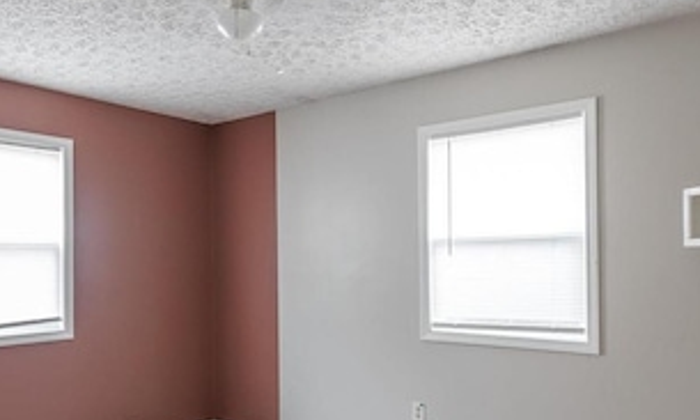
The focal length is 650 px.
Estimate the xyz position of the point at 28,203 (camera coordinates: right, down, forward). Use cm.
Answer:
(-207, -4, 400)

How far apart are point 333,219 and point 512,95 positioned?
142 centimetres

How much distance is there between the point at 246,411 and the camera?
195 inches

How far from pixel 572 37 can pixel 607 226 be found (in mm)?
986

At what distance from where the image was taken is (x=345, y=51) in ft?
12.1

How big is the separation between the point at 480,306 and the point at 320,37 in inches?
70.9

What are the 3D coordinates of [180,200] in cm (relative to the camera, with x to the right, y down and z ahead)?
(-136, -7, 506)

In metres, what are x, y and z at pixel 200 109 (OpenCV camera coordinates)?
(-1.13, -0.74, 4.86)

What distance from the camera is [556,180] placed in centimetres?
376

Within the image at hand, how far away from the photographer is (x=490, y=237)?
13.0ft

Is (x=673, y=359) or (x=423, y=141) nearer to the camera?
(x=673, y=359)

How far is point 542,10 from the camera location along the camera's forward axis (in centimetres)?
324

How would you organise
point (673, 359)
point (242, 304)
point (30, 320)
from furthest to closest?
point (242, 304) > point (30, 320) > point (673, 359)

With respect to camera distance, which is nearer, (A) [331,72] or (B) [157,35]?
(B) [157,35]

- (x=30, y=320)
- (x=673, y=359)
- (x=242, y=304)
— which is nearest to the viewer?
(x=673, y=359)

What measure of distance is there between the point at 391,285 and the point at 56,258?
223 centimetres

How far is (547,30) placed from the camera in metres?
3.51

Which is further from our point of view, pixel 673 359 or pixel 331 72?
pixel 331 72

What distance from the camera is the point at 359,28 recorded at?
3.35 metres

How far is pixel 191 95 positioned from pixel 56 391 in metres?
2.19

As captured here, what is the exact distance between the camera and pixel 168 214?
495cm

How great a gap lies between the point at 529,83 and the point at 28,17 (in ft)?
8.59

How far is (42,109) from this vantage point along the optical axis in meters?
4.13
